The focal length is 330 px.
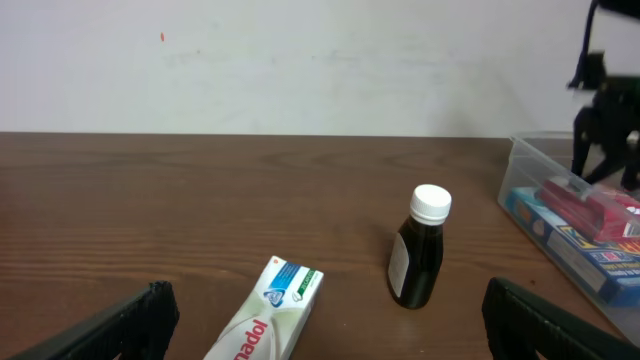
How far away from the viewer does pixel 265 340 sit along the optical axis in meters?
0.23

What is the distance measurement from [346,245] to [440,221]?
13.8 cm

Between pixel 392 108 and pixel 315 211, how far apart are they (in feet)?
0.95

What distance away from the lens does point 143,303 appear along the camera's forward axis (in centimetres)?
8.0

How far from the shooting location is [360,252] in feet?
1.17

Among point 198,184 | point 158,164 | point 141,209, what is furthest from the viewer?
point 158,164

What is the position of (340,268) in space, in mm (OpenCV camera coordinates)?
(18, 91, 336)

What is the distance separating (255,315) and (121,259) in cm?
18.1

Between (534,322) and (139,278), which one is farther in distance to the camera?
(139,278)

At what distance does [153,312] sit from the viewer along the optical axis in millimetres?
84

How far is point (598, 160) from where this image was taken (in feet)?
1.05

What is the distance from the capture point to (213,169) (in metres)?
0.50

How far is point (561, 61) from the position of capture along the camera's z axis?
22.63 inches

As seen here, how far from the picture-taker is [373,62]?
1.836 ft

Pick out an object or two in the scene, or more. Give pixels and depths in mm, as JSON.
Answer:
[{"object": "container", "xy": [568, 232], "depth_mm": 332}]

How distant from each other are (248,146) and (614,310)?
0.52 meters

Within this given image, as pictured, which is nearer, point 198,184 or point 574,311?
point 574,311

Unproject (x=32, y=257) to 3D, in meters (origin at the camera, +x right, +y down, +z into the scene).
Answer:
(-0.298, 0.079, 0.330)
